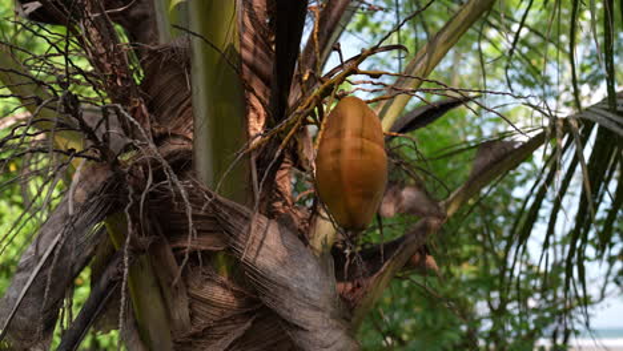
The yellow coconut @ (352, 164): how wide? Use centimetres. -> Probably around 13.4 centimetres.
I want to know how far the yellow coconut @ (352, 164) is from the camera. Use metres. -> Close to 2.004 metres.
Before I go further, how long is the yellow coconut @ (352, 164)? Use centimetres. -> It's 25.0 centimetres long.
